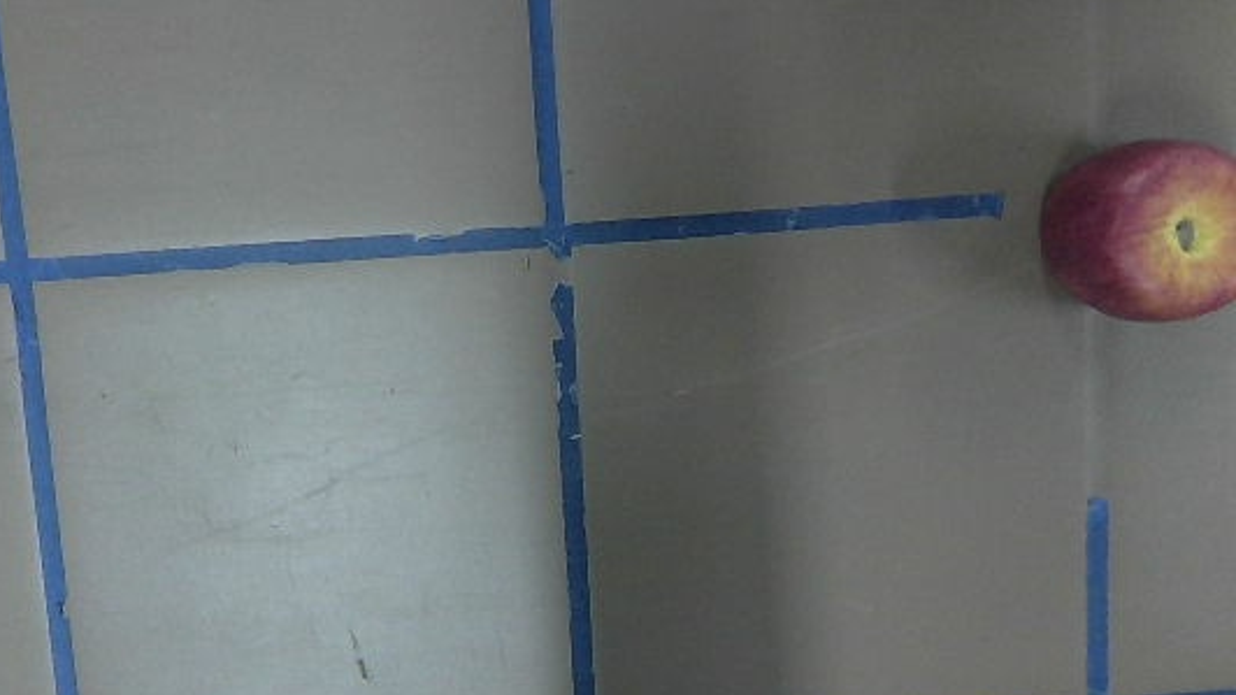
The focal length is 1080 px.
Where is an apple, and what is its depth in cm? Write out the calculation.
Position in the image: (1139, 217)
Edges: (1138, 142), (1138, 319)
Span in the image = 319 - 142 = 177 px
Physical span ~ 7.0 cm
Distance = focal length * physical span / span in the image = 1080 * 7.0 / 177 = 42.7 cm
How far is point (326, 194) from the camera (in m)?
0.473
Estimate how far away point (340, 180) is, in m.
0.473
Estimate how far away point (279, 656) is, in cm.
50.1
